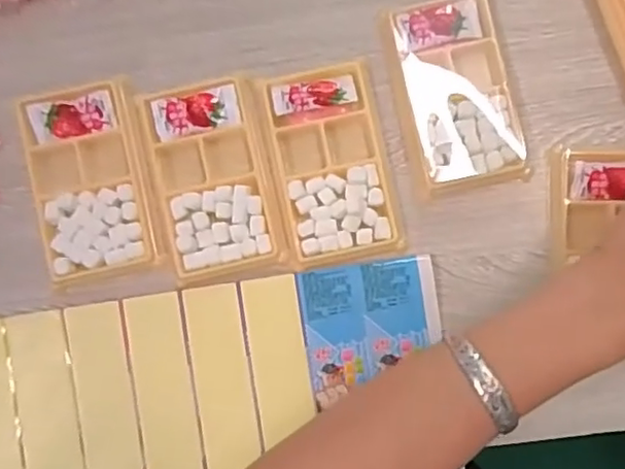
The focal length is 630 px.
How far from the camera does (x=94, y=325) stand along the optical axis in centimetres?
43.6

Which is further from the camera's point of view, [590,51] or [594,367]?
[590,51]

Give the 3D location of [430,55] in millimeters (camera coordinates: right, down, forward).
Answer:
(82, -123, 439)

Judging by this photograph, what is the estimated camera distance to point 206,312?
16.98 inches

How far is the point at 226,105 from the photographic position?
44.6cm

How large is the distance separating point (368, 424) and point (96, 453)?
0.229 meters

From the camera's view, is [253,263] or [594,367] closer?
[594,367]

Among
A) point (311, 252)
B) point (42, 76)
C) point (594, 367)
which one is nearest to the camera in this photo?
point (594, 367)

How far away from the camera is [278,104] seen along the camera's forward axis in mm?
439

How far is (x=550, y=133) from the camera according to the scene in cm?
43.1

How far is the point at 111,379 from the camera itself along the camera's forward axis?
0.434m

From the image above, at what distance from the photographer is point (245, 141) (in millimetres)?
444

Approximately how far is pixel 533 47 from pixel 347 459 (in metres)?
0.316

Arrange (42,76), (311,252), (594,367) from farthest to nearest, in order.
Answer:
(42,76) > (311,252) > (594,367)

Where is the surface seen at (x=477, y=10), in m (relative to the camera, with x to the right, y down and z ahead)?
(0.115, -0.154, 0.441)

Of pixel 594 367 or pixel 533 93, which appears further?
pixel 533 93

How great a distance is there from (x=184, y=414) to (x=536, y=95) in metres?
0.328

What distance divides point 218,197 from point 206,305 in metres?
0.074

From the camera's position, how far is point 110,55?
1.531 feet

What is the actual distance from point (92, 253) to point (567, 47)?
1.174ft

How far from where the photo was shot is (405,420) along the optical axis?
292 millimetres

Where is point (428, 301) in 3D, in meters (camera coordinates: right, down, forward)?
(0.079, 0.046, 0.417)

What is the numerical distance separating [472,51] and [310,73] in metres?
0.113
